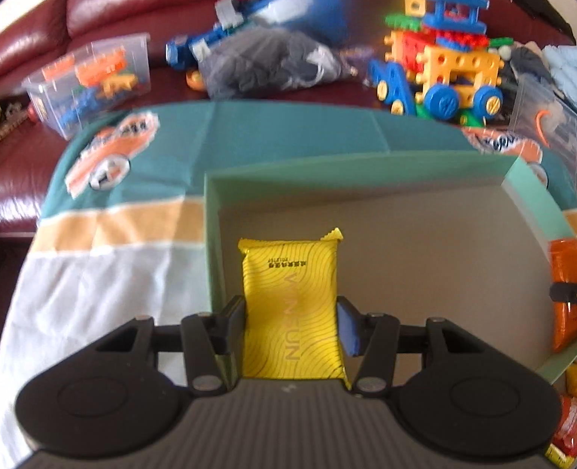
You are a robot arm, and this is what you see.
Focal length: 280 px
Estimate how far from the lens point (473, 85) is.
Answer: 40.5 centimetres.
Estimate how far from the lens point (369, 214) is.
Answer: 26.2 centimetres.
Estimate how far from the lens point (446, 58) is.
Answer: 35.4 centimetres.
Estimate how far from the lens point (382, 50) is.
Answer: 54.6 centimetres.
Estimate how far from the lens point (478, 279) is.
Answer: 22.4 centimetres.
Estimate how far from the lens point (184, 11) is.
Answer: 62.3 centimetres.
